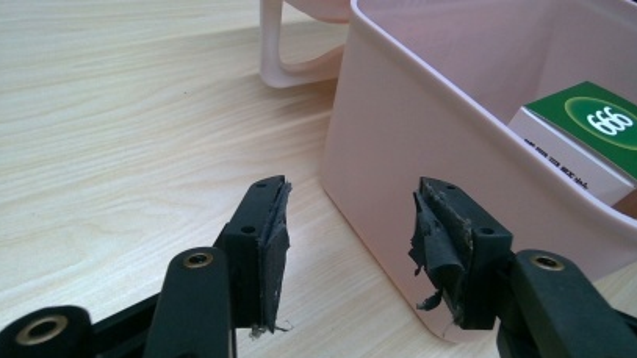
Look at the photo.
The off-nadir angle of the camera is 42 deg.
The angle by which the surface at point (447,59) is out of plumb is 4 deg.
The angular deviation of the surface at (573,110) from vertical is 86 deg.
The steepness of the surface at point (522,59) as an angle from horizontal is 81 deg.
